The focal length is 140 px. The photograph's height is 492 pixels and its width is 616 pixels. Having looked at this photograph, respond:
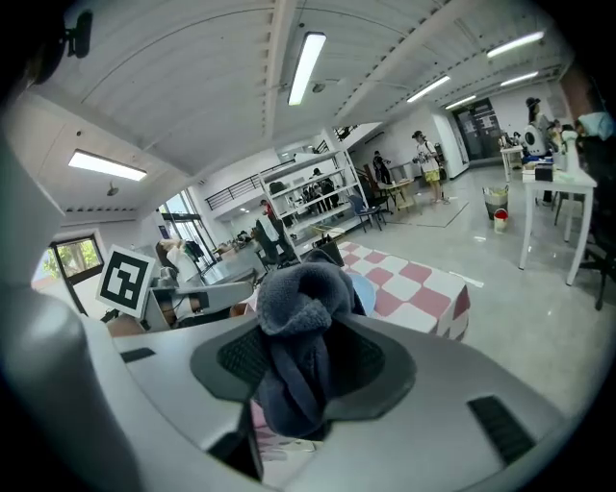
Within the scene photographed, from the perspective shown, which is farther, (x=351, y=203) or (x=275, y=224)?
(x=351, y=203)

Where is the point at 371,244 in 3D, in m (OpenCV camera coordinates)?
(1.124, 0.040, 2.351)

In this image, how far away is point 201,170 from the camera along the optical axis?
8.760ft

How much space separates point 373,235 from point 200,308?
9.283 feet

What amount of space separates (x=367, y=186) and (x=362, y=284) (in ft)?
11.390

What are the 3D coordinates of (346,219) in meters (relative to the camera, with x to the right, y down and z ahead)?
(1.026, -0.570, 3.543)

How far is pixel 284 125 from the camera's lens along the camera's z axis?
2695 mm

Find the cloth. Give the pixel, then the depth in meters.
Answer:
(296, 342), 0.075 meters

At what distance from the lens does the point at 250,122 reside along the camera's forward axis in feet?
7.157

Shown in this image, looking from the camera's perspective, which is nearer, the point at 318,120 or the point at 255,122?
the point at 255,122

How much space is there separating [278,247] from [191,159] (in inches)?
101.60

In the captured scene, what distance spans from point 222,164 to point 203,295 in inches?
144.79

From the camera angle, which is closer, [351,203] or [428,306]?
[428,306]

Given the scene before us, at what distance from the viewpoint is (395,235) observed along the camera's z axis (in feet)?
7.325

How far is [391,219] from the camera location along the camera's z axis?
9.531ft

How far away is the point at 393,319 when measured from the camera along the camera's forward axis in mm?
267

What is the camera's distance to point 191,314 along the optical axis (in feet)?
0.426

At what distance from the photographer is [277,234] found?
7.192ft
